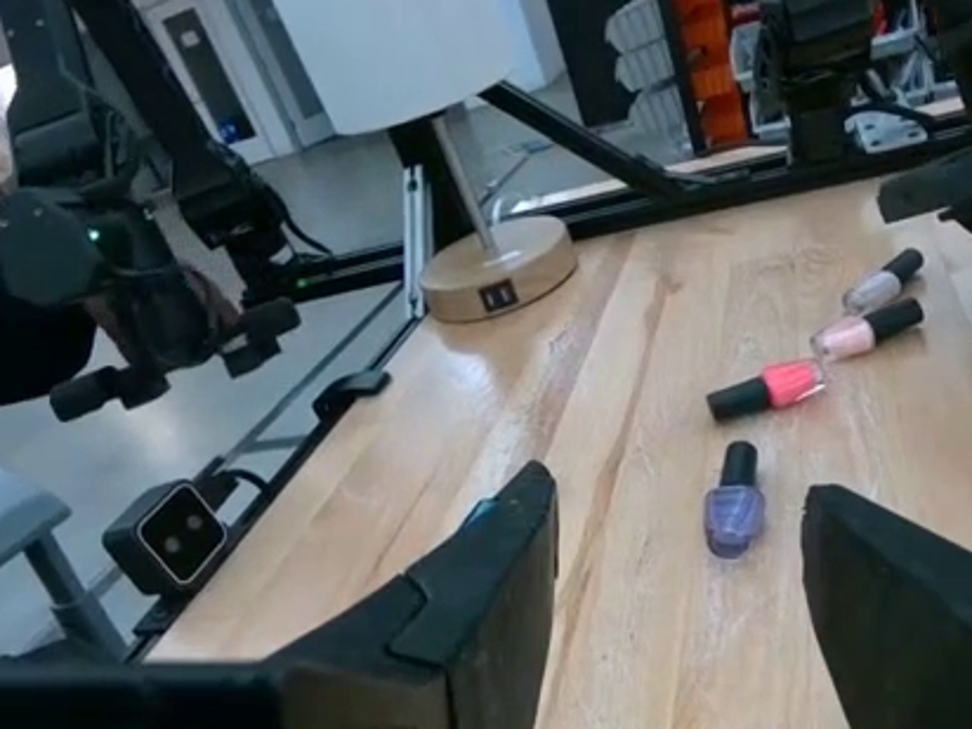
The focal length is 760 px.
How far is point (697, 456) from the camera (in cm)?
38.8
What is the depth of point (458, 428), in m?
0.489
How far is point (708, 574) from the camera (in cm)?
31.7
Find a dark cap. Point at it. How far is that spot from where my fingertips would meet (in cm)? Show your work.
Where the fingertips would meet: at (674, 510), depth ≈ 10.9 cm
Dark cap: at (741, 399), depth ≈ 40.0 cm
Ahead = object depth − fingertip depth = 40.0 − 10.9 = 29.1 cm
Right of the fingertips ≈ 6.4 cm
Down from the fingertips ≈ -0.8 cm
Straight-line distance = √(ahead² + right² + down²) = √(29.1² + 6.4² + (-0.8)²) = 29.8 cm
